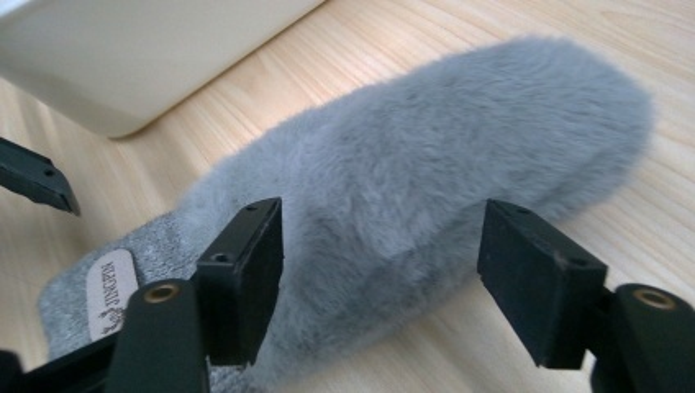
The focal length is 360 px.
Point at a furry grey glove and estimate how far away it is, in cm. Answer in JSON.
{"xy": [515, 123], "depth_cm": 13.0}
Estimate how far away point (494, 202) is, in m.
0.095
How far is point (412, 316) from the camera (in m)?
0.151
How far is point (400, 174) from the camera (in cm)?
13.1
